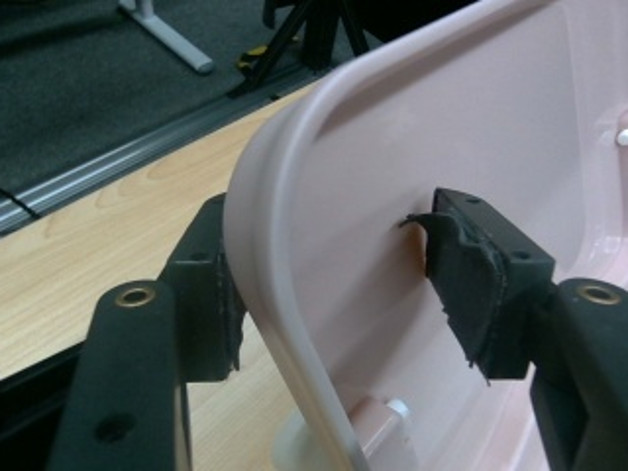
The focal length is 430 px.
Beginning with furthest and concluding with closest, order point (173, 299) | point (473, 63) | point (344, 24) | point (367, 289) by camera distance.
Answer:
point (344, 24) → point (473, 63) → point (367, 289) → point (173, 299)

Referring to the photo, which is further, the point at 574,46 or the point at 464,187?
the point at 574,46

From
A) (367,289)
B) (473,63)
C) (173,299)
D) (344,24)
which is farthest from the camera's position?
(344,24)

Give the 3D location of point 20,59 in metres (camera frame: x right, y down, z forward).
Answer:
(-0.965, -0.578, 1.390)

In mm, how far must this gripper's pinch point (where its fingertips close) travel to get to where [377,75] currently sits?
35

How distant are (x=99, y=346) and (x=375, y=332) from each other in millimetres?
82

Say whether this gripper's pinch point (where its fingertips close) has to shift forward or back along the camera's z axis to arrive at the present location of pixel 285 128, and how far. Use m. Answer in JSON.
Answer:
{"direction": "back", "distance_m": 0.028}

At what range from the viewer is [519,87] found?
169 mm

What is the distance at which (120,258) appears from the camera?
311mm

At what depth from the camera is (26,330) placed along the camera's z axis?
0.889 feet

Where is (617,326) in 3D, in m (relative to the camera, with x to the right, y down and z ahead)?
(0.048, 0.014, 0.066)

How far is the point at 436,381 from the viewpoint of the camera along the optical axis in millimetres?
157

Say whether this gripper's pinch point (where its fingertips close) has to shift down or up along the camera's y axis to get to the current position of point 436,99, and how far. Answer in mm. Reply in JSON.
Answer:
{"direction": "up", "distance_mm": 38}

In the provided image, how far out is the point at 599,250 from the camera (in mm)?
220

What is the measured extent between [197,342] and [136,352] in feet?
0.07

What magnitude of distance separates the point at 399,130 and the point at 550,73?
10.6cm

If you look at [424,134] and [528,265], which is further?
[424,134]

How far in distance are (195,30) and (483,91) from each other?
1.73m

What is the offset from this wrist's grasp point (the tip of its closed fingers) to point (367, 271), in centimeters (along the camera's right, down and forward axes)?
(1.0, 1.5, 1.2)

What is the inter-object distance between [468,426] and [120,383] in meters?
0.15

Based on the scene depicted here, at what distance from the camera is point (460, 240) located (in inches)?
3.89

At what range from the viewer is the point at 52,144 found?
3.959 feet

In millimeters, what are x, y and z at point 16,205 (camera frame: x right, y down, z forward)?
(-756, -77, 1075)

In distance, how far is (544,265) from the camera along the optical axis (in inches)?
3.16

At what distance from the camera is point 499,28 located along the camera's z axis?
15.3cm

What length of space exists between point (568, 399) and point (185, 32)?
182.1 cm

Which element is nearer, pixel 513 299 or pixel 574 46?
pixel 513 299
